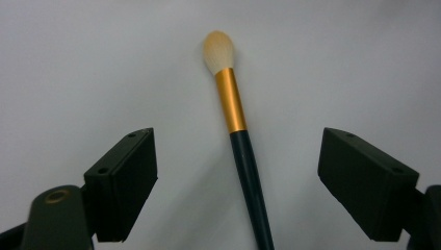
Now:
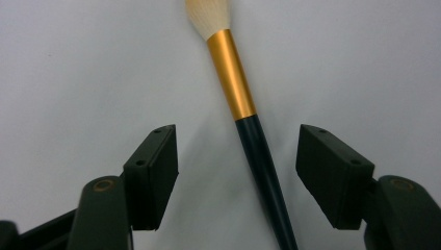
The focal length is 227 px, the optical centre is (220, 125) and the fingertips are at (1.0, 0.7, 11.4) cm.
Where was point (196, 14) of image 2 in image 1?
[209, 55]
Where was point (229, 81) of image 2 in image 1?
[228, 104]
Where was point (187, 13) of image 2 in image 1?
[203, 55]
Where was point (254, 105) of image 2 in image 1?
[245, 123]
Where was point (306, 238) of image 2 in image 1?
out of view
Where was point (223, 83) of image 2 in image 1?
[223, 105]
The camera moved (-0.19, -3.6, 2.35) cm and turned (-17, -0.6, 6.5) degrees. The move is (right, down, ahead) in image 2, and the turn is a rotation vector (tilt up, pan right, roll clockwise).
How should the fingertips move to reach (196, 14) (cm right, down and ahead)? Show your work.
Same point in image 1: (209, 55)
Lens distortion: small
Without the rotation = (209, 55) rotated by (17, 0.6, -6.5) degrees = (197, -27)
Disparity in y = -27 - 14 = -41 px
Pixels from centre = -27 - 125 = -152 px
Depth = (focal length × move down - pixels from centre × move ahead) / disparity = (227 × (-3.6) - (-152) × 2.35) / (-41) = (-817.2 - (-357.2)) / (-41) = -460 / (-41) = 11.2 cm
Right of the camera = (x - centre x) × depth / focal length = (196 - 220) × 11.2 / 227 = -1.2 cm
Down from the camera = (y - centre y) × depth / focal length = (14 - 125) × 11.2 / 227 = -5.5 cm
From the fingertips = (right, down, depth) - fingertips = (-1.2, -5.5, 11.2) - (1.0, 0.7, 11.4) = (-2.2, -6.2, -0.2) cm
Between the fingers? no
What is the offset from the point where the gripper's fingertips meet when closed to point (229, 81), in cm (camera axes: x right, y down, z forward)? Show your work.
Same point in image 1: (228, 104)
Lens distortion: small
Without the rotation = (228, 104) rotated by (17, 0.6, -6.5) degrees = (224, 31)
Disparity in y = 31 - 81 = -50 px
Pixels from centre = 31 - 125 = -94 px
Depth = (focal length × move down - pixels from centre × move ahead) / disparity = (227 × (-3.6) - (-94) × 2.35) / (-50) = (-817.2 - (-220.9)) / (-50) = -596.3 / (-50) = 11.9 cm
Right of the camera = (x - centre x) × depth / focal length = (229 - 220) × 11.9 / 227 = 0.5 cm
Down from the camera = (y - centre y) × depth / focal length = (81 - 125) × 11.9 / 227 = -2.3 cm
From the fingertips = (right, down, depth) - fingertips = (0.5, -2.3, 11.9) - (1.0, 0.7, 11.4) = (-0.5, -3.0, 0.5) cm
Between the fingers? no
